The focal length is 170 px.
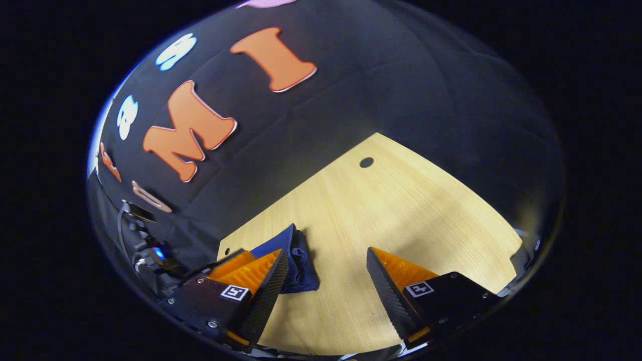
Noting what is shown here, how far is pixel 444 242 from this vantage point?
23.2 centimetres

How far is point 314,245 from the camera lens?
420mm

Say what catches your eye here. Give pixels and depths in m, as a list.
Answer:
- light wooden table [401,210]: 0.350 m
- jeans [301,260]: 0.337 m

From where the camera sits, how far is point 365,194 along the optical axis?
45.2 cm

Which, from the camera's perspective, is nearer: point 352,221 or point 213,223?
point 352,221

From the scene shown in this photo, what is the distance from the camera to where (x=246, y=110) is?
41.3 cm

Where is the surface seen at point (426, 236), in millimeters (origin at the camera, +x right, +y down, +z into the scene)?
(219, 124, 268)

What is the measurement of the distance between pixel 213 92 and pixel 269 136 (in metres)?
0.266

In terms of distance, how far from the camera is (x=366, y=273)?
286mm

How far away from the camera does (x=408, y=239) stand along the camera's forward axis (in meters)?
0.289

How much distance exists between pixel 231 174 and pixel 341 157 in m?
0.445

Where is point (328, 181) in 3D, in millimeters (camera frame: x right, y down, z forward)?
(25, -11, 588)

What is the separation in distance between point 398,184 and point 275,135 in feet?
1.402

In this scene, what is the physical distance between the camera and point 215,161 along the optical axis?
48.3 centimetres

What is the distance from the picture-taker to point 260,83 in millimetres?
370

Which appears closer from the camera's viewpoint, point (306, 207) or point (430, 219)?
point (430, 219)

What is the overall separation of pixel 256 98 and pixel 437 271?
26.51 inches

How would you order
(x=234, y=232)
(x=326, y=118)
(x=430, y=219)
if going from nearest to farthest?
1. (x=430, y=219)
2. (x=326, y=118)
3. (x=234, y=232)
